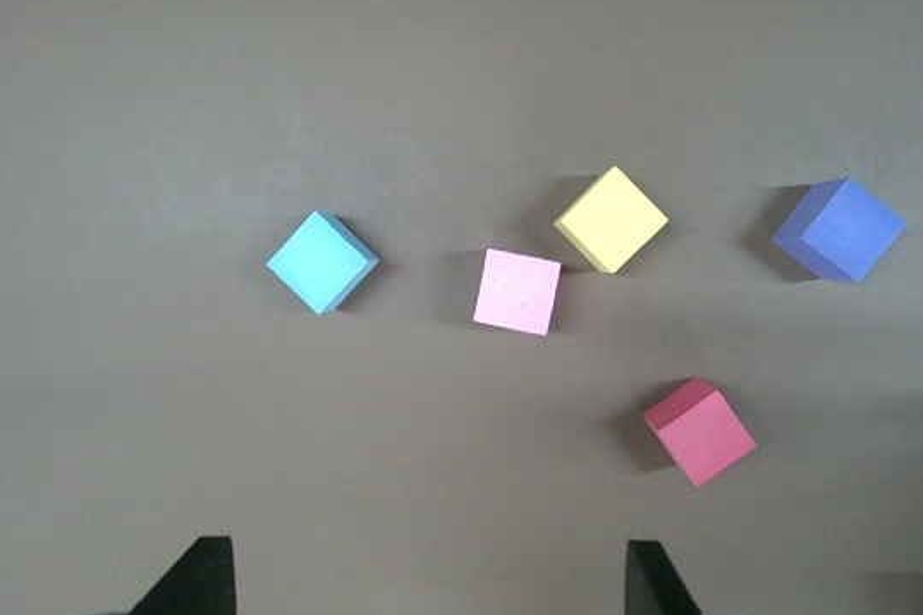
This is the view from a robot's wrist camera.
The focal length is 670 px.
Once the picture is rotated 180 degrees, which would have the smaller top-origin y pixel value, the red-pink block at (x=693, y=421) or the pink block at (x=518, y=292)?
Answer: the red-pink block
The yellow block at (x=612, y=220) would linger in the frame longest under a pan in which direction, left or right?
Answer: right
Sweeping your gaze up the frame from its lower edge, which would you notice first, the red-pink block at (x=693, y=421) or the pink block at (x=518, y=292)?
Answer: the red-pink block
If the pink block at (x=518, y=292) should be pushed away from the red-pink block at (x=693, y=421), do the fingers go on its left or right side in the camera image?
Answer: right
